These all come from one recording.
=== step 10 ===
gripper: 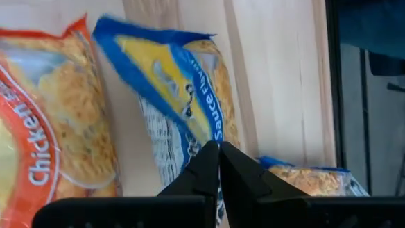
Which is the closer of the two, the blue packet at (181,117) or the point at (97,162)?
The blue packet at (181,117).
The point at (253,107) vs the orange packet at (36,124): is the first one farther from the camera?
Yes
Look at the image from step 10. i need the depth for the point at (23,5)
I'd say 0.141 meters.
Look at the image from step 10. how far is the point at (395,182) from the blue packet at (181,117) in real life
About 2.659 meters.
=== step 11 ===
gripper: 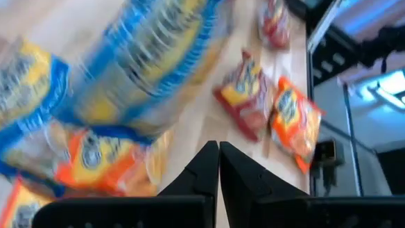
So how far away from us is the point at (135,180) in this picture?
The camera is 0.236 meters from the point at (135,180).
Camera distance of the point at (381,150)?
Its depth is about 2.237 meters.
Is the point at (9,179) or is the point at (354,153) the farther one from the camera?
The farther one is the point at (354,153).
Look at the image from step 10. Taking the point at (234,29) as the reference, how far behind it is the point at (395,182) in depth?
About 1.821 meters.
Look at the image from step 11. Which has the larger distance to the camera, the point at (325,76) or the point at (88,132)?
The point at (325,76) is further.
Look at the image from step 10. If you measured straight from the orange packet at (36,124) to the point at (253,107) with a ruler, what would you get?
roughly 0.182 meters
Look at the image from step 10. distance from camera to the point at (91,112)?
Maybe 0.144 meters.
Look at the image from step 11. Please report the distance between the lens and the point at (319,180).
It's roughly 0.411 meters from the lens.
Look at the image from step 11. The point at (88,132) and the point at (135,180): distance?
Looks like 0.069 meters.
